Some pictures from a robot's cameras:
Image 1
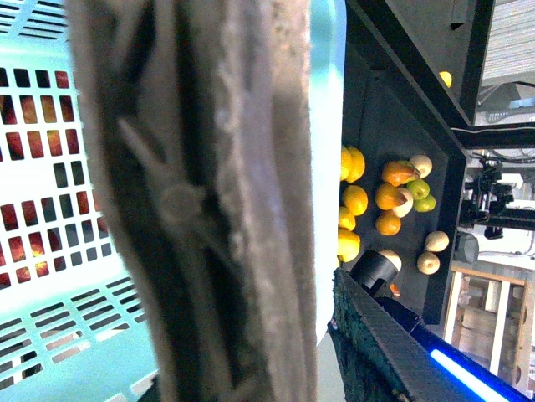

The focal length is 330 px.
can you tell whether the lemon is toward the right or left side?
right
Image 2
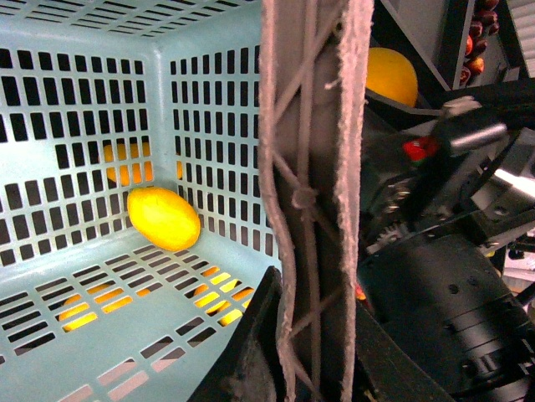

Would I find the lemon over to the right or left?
left
